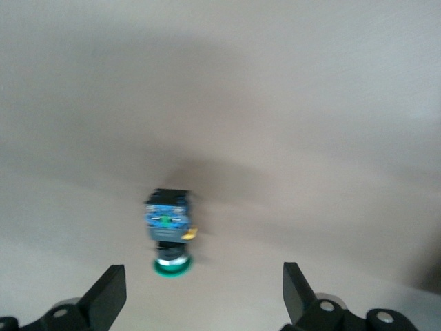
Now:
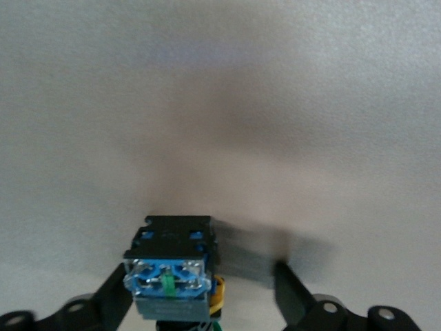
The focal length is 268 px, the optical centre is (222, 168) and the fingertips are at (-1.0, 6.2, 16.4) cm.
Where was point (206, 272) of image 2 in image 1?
[186, 215]
